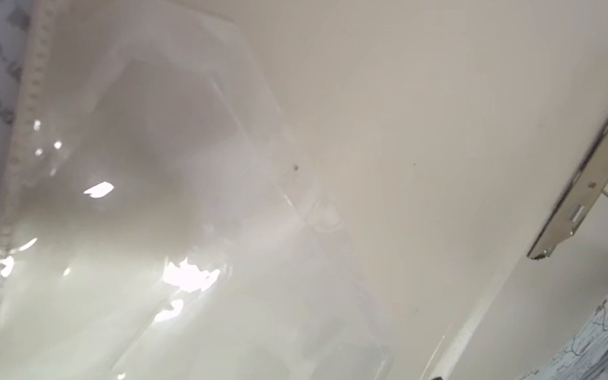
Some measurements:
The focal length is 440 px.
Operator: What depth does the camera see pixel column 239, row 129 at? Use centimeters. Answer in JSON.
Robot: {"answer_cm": 10}
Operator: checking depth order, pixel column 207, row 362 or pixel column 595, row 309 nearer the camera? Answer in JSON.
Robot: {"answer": "pixel column 207, row 362"}
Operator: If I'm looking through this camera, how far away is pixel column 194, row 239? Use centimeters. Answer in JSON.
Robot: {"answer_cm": 10}
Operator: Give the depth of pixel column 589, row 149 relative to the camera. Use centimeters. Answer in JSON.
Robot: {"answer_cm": 27}
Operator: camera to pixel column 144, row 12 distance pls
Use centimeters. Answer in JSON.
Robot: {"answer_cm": 7}
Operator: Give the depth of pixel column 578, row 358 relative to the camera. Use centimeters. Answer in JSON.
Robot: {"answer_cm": 56}
